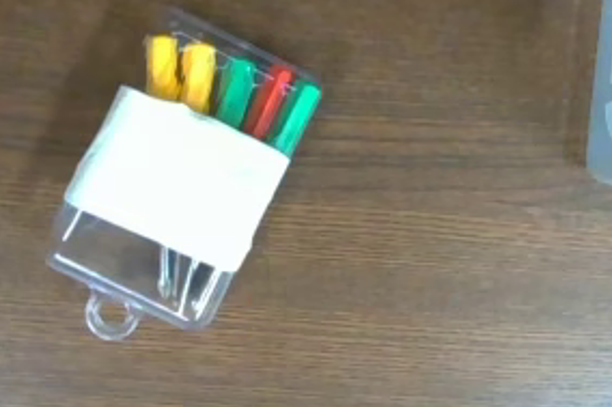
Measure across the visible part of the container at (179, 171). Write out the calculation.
Physical span ≈ 13.6 cm
Edges: (100, 337), (245, 41)
Span in pixels = √((245 − 100)² + (337 − 41)²) = 330 px
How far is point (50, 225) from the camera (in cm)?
28.7
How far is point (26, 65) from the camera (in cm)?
28.5
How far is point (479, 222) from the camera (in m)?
0.302
